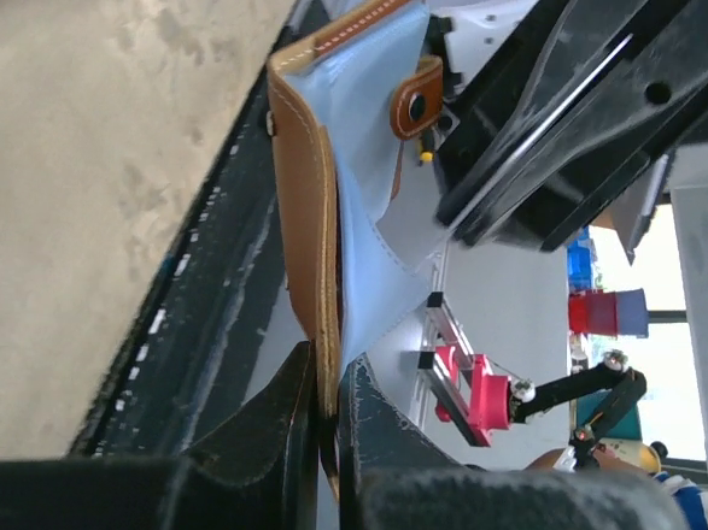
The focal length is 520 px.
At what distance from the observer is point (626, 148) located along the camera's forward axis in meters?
0.179

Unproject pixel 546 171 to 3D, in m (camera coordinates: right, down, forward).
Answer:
(0.050, -0.024, 0.134)

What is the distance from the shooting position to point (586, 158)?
7.13 inches

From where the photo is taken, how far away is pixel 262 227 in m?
0.452

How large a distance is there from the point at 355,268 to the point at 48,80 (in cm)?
26.0

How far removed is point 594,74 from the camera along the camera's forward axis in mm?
152

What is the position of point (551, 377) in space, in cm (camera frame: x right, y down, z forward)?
(95.9, 54.7, 248.6)

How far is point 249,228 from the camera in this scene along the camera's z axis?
0.436 m

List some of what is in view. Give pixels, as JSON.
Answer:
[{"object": "leather", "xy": [305, 206]}]

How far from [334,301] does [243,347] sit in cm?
32.4

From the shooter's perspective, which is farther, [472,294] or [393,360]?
[472,294]

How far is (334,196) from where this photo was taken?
112 mm

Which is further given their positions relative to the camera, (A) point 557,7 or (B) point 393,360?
(B) point 393,360

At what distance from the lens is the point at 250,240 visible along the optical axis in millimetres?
438

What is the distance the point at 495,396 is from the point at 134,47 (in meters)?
0.908

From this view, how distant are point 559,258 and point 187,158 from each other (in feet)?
8.859

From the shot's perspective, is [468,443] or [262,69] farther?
[468,443]

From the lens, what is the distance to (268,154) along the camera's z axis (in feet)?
1.534
